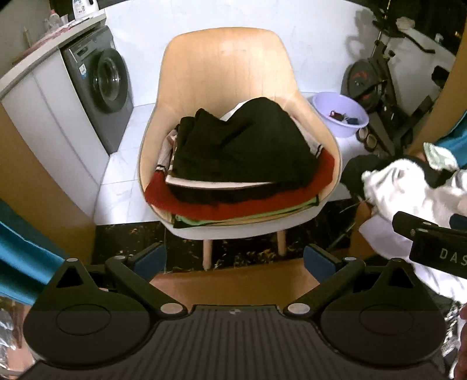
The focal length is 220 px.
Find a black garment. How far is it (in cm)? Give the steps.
Location: (260, 144)
Edges: (177, 135), (307, 144)
Span in the image = sqrt((307 - 177)^2 + (144 - 135)^2) = 130 px
Actual span: about 33.3 cm
Distance = focal length * actual span / span in the image = 220 * 33.3 / 130 = 56.4 cm
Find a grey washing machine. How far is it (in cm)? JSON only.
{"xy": [96, 67], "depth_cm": 94.8}
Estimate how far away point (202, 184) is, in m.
0.477
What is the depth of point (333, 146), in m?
0.512
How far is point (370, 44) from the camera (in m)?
1.363
